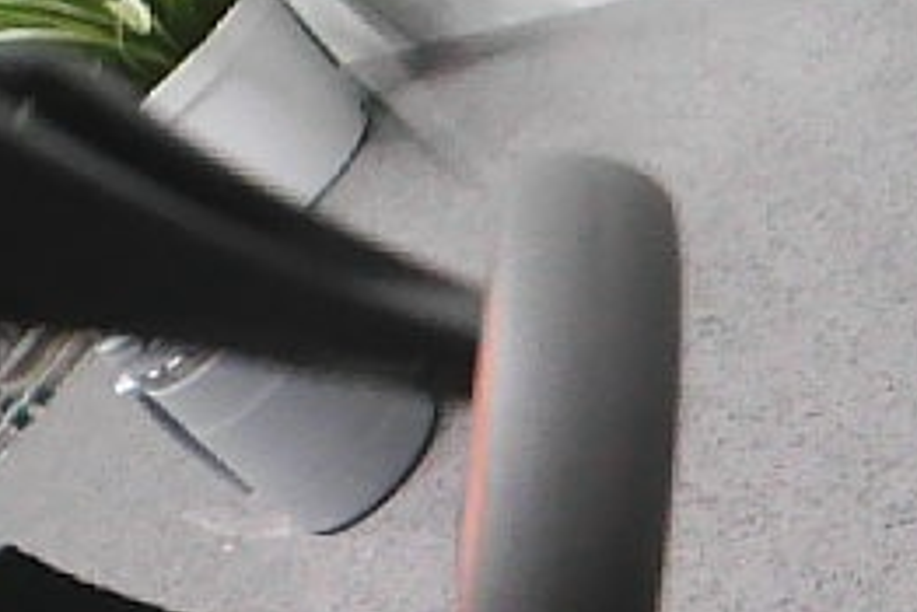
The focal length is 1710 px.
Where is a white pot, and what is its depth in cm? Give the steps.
Location: (253, 96)
Opposite edges: (203, 43), (343, 165)
Size in pixels = √((343 - 203)² + (165 - 43)²) = 186 px
True size ≈ 12.3 cm
Depth = focal length · true size / size in pixels = 1710 · 12.3 / 186 = 113.1 cm
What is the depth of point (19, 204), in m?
0.173
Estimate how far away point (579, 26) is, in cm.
106.7
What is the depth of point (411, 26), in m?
1.209
